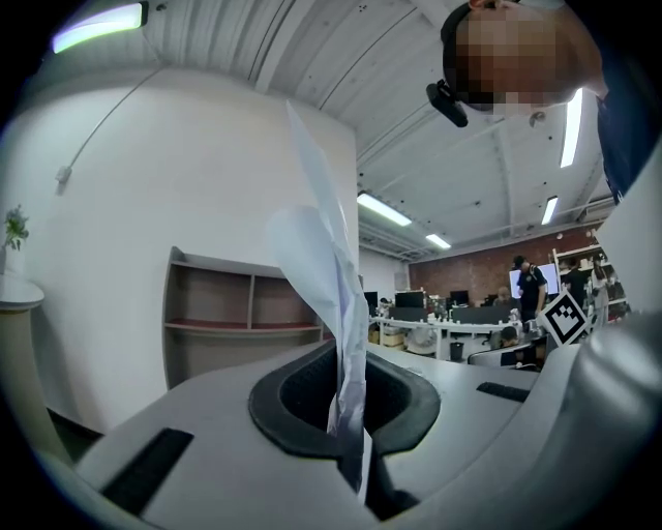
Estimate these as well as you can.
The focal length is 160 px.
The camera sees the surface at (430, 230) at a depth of 3.777 m.
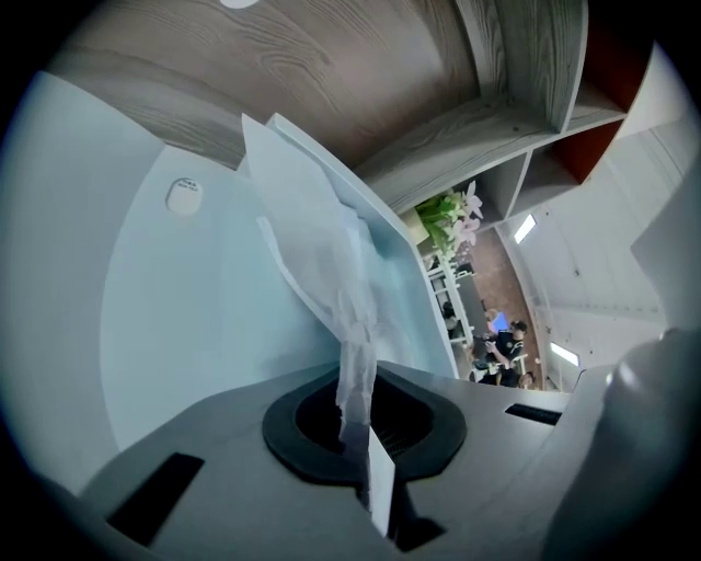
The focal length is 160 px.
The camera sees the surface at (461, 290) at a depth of 2.154 m.
